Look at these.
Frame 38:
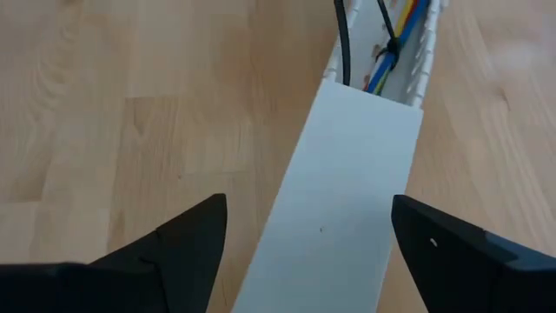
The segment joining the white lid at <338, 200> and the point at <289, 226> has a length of 2 cm.
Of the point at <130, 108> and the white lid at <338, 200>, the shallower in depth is the white lid at <338, 200>.
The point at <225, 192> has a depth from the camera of 16 cm.
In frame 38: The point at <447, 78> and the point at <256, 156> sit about 13 cm from each other.
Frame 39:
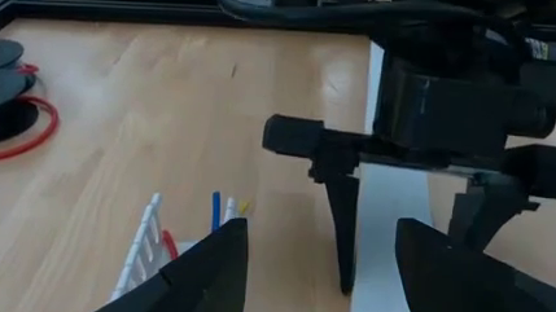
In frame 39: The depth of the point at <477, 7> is 20 cm.
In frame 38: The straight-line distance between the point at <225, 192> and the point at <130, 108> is 9 cm.
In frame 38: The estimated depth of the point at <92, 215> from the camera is 16 cm.
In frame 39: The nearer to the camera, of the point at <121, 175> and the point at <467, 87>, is the point at <467, 87>.
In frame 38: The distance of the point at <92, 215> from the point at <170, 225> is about 12 cm.
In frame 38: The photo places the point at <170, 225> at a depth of 8 cm.
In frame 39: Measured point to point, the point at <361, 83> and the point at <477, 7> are 25 cm apart.
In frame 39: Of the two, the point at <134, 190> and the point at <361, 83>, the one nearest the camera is the point at <134, 190>.
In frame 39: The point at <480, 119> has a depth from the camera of 19 cm.
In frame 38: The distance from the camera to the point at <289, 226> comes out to 11 cm.
